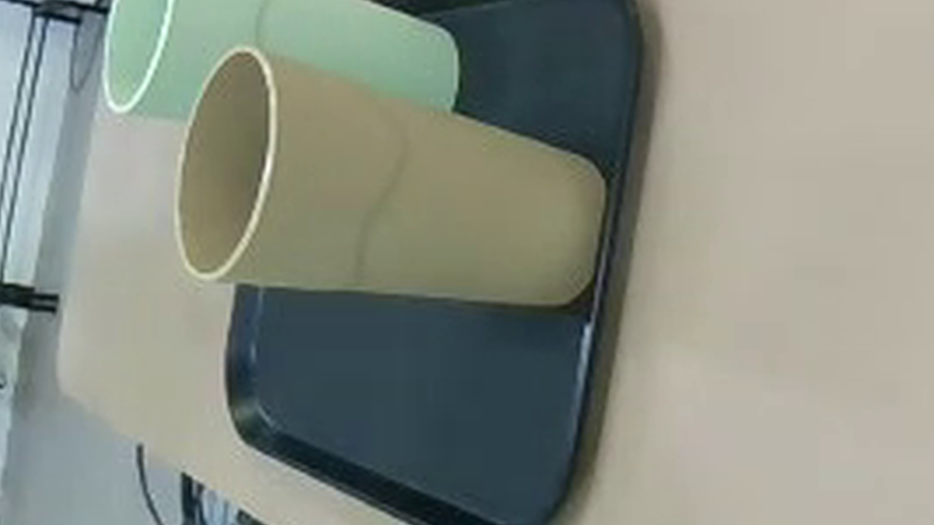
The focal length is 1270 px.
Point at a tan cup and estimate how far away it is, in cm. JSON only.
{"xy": [320, 180], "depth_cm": 42.7}
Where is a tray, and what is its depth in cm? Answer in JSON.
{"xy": [428, 407], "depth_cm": 60.5}
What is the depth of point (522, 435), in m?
0.542
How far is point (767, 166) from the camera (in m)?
0.439
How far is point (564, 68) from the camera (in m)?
0.541
